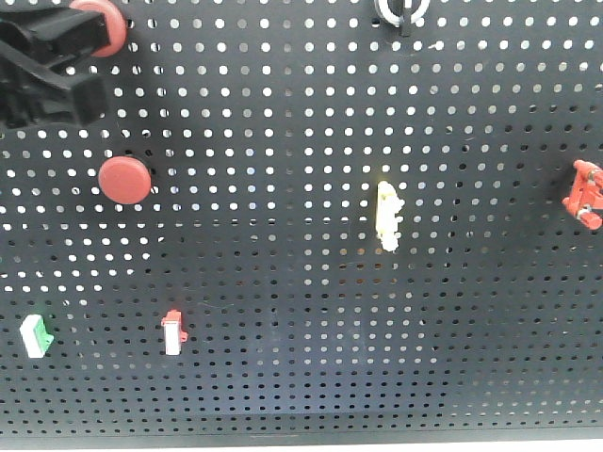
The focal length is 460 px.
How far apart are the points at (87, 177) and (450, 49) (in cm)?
30.1
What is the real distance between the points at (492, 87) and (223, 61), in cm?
20.5
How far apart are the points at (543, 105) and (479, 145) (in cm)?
5.4
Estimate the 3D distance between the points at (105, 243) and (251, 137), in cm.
16.1
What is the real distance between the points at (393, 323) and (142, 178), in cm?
26.4
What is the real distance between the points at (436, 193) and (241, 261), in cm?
17.9
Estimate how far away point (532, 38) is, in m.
0.339
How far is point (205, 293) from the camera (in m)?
0.429
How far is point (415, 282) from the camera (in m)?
0.430
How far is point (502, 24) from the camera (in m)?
0.337
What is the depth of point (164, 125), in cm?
35.9
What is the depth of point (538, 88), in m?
0.357
